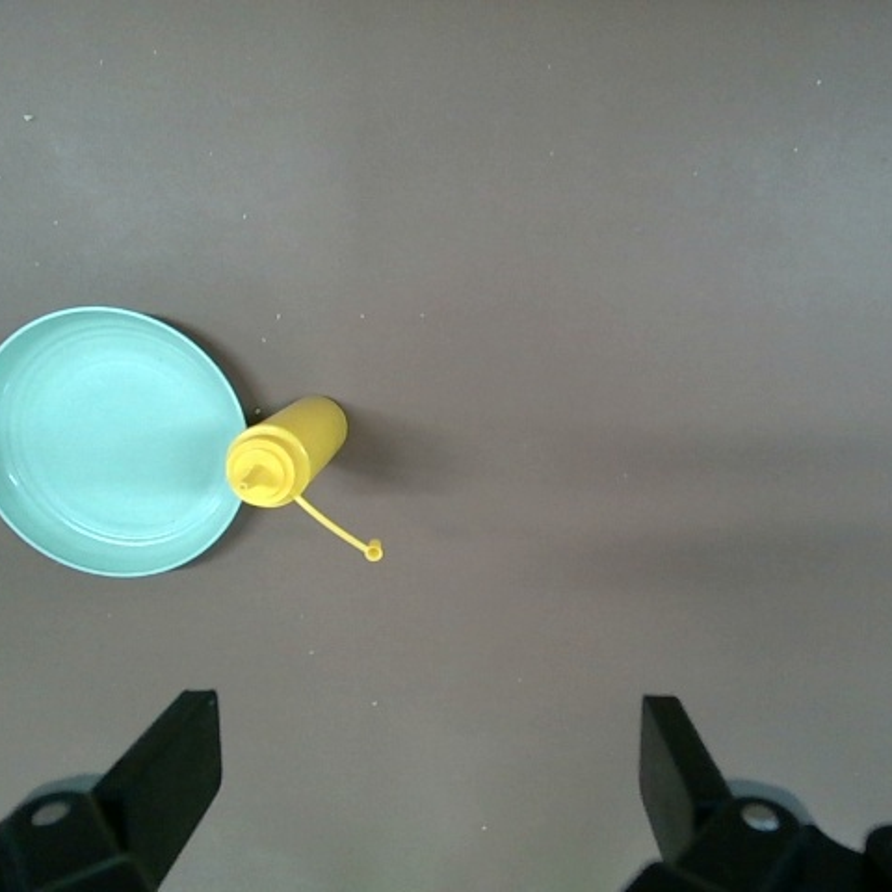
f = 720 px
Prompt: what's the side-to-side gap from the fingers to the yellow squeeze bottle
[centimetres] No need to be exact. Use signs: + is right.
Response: -10

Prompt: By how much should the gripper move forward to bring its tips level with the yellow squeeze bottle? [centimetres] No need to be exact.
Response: 23

